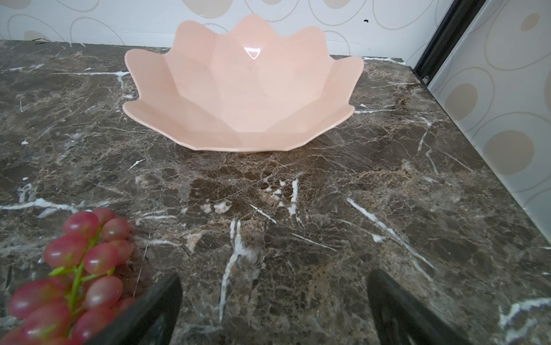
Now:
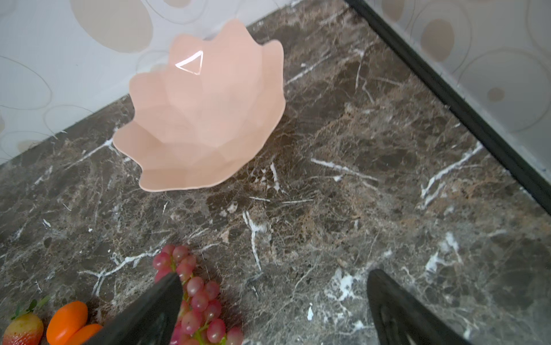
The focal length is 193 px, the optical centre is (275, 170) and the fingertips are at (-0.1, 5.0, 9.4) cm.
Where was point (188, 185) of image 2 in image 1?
[182, 140]
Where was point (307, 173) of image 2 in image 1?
[337, 212]
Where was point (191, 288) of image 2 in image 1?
[95, 294]
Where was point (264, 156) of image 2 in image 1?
[289, 167]
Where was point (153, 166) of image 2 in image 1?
[153, 103]
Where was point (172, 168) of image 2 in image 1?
[172, 119]
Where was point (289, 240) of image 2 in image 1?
[283, 294]
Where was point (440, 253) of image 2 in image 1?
out of view
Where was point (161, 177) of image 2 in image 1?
[155, 117]
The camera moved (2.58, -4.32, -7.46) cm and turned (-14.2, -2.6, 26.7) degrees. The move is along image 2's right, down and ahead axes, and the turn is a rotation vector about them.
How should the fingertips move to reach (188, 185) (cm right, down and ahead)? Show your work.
Match in image 1: (182, 140)
Lens distortion: small
With the camera's turn undone = (182, 140) rotated by (14.2, 2.6, -26.7) degrees = (174, 137)
Parallax in y = 137 - 185 = -48 px
Pixels from centre = 137 - 170 = -33 px
Depth = (focal length * move down - pixels from centre * move ahead) / parallax = (193 * (-4.32) - (-33) * (-7.46)) / (-48) = (-833.76 - 246.18) / (-48) = -1079.94 / (-48) = 22.5 cm
Right of the camera: about -10.2 cm
Down from the camera: about 1.6 cm
From the fingertips = (right, down, depth) - fingertips = (-10.2, 1.6, 22.5) - (-0.1, 5.0, 9.4) = (-10.1, -3.4, 13.1) cm
Between the fingers? no
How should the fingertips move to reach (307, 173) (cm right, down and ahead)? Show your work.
Match in image 1: (337, 212)
Lens distortion: small
With the camera's turn undone = (337, 212) rotated by (14.2, 2.6, -26.7) degrees = (348, 131)
Parallax in y = 131 - 173 = -42 px
Pixels from centre = 131 - 170 = -39 px
Depth = (focal length * move down - pixels from centre * move ahead) / parallax = (193 * (-4.32) - (-39) * (-7.46)) / (-42) = (-833.76 - 290.94) / (-42) = -1124.7 / (-42) = 26.8 cm
Right of the camera = (x - centre x) * depth / focal length = (307 - 275) * 26.8 / 193 = 4.4 cm
Down from the camera = (y - centre y) * depth / focal length = (173 - 170) * 26.8 / 193 = 0.4 cm
From the fingertips = (right, down, depth) - fingertips = (4.4, 0.4, 26.8) - (-0.1, 5.0, 9.4) = (4.5, -4.6, 17.4) cm
Between the fingers? no
